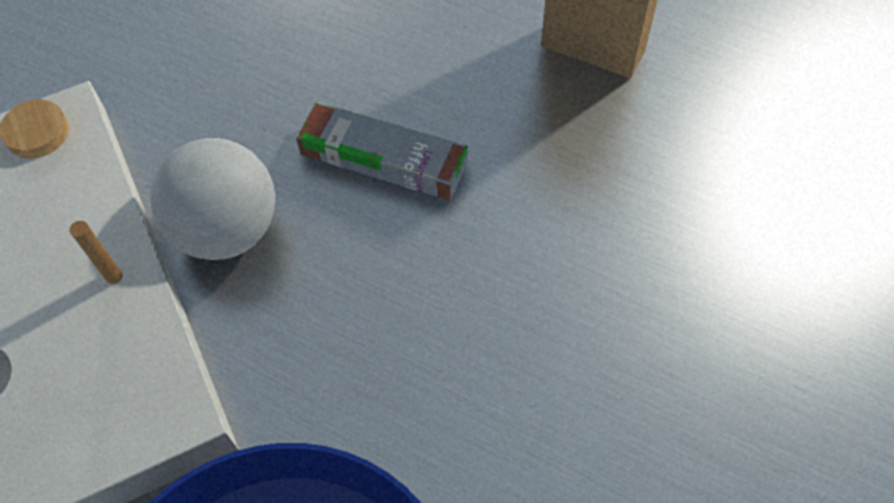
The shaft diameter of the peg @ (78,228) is 0.8 cm.
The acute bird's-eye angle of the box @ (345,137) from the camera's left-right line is 21°.
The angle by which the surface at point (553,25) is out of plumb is 0°.
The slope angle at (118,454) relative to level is 0°.
